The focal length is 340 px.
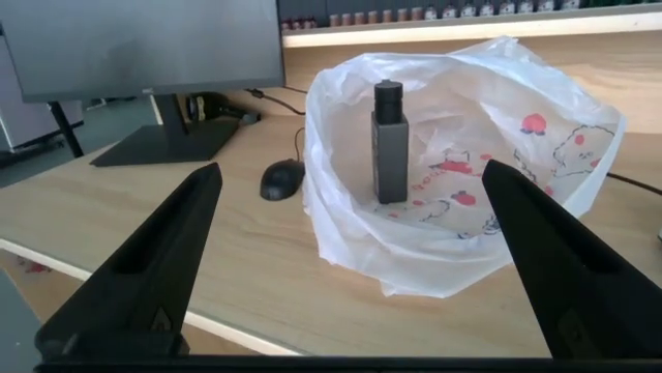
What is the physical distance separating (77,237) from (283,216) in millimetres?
250

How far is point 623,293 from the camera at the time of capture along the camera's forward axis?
0.069m

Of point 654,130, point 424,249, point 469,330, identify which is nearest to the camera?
point 469,330

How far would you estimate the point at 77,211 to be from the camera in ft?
1.518

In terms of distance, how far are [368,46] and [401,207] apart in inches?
12.93

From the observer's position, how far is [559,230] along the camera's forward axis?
0.086m

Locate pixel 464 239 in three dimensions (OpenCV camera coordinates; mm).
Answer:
(128, 46, 312)

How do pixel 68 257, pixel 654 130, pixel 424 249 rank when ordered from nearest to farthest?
pixel 424 249
pixel 68 257
pixel 654 130

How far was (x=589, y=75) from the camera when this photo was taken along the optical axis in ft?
1.647

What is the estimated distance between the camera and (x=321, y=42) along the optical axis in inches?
21.68

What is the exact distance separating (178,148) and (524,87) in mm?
556

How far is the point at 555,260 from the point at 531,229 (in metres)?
0.013

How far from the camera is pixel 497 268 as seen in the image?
27.9 centimetres

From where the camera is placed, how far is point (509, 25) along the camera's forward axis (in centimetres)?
43.8

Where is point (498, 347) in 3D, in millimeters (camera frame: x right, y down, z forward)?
(122, 112, 239)

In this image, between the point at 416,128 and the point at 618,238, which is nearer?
the point at 618,238

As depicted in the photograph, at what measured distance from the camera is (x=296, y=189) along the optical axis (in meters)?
0.461

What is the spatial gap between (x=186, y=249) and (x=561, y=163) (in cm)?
42.2

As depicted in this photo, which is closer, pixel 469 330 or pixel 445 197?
pixel 469 330

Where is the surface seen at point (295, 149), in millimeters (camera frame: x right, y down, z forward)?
(-54, -69, 589)

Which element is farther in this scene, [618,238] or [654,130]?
[654,130]

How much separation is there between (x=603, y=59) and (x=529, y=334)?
0.457 m

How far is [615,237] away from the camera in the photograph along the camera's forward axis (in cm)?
32.6
